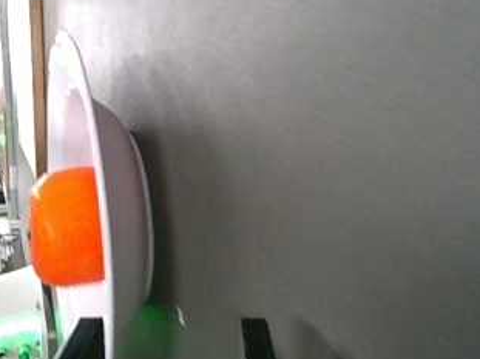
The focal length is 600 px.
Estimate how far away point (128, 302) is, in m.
0.281
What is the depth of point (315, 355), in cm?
16.2
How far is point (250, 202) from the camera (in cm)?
19.6
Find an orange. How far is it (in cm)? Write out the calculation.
Position in the image: (65, 228)
Opposite edges: (59, 172), (70, 284)
Span in pixels = sqrt((70 - 59)^2 + (284 - 172)^2) = 113 px
Actual span ≈ 5.9 cm
Distance = focal length * actual span / span in pixels = 600 * 5.9 / 113 = 31.3 cm
